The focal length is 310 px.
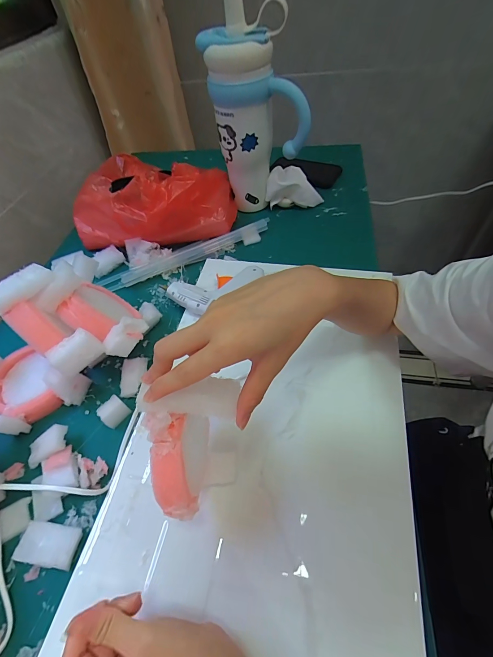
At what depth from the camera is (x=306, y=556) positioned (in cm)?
27.2

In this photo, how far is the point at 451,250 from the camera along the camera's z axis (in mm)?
1234

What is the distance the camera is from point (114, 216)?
0.487m

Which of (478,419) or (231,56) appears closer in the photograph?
(231,56)

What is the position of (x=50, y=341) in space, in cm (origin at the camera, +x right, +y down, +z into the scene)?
(-21.1, 1.4, 32.8)

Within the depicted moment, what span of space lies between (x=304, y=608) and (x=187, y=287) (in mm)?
377

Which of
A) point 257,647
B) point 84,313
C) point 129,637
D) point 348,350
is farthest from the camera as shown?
point 348,350

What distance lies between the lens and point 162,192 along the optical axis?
1.500 ft

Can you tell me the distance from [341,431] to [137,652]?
0.785 feet

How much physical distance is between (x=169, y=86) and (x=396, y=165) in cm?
87.5

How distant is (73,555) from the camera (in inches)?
11.38

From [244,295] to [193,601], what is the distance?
0.262 metres

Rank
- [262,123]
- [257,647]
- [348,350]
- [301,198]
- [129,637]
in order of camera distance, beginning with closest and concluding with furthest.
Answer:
[129,637], [257,647], [348,350], [262,123], [301,198]

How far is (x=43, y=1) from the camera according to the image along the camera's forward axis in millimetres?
692

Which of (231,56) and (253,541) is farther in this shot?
(231,56)

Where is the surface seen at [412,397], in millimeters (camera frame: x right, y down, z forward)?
(595, 248, 1093)

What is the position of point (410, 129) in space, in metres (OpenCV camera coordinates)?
(0.553, -0.673, 1.031)

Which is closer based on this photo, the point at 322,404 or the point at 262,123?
the point at 322,404

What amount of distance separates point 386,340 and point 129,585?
369mm

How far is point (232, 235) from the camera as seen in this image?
54.1cm

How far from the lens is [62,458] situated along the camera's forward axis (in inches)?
12.92

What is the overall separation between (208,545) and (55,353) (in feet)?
0.796

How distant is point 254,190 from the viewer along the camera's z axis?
0.568 meters
